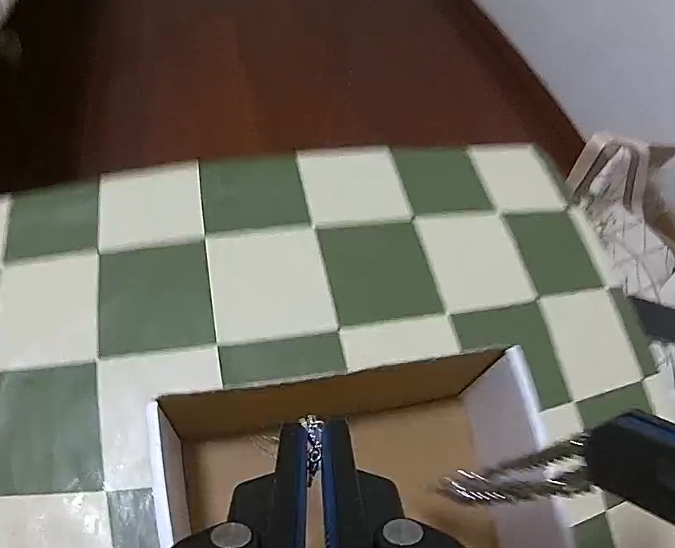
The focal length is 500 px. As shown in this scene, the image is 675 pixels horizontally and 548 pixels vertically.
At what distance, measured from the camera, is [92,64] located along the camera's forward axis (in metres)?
1.036

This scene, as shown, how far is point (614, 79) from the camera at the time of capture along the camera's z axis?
88.9 centimetres

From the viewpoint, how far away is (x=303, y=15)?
1252 mm

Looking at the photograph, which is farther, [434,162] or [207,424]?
[434,162]

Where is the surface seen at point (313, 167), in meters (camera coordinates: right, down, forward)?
(-0.017, -0.078, 0.363)

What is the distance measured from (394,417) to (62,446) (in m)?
0.187

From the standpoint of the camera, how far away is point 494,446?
0.813 ft

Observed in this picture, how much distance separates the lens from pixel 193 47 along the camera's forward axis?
3.635 feet

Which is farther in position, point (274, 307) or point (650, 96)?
point (650, 96)

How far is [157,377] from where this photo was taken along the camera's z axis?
0.864ft

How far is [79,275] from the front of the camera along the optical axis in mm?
288

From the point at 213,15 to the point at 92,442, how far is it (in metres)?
1.261

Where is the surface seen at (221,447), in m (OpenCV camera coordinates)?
(-0.060, 0.091, 0.247)

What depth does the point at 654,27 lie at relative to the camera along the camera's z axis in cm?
74.0

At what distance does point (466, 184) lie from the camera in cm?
38.0

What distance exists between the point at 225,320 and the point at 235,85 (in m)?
0.894

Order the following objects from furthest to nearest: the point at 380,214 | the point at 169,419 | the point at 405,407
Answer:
1. the point at 380,214
2. the point at 405,407
3. the point at 169,419

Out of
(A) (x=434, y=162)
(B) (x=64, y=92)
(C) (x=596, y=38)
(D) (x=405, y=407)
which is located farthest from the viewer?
(B) (x=64, y=92)

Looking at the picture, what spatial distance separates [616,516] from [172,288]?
0.318 m

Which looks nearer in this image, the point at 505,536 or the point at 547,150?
the point at 505,536

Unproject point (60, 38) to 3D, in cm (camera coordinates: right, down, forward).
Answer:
(-72.6, -64.5, 108.5)

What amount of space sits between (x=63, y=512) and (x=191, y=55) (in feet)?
3.646

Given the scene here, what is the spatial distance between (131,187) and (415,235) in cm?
20.2
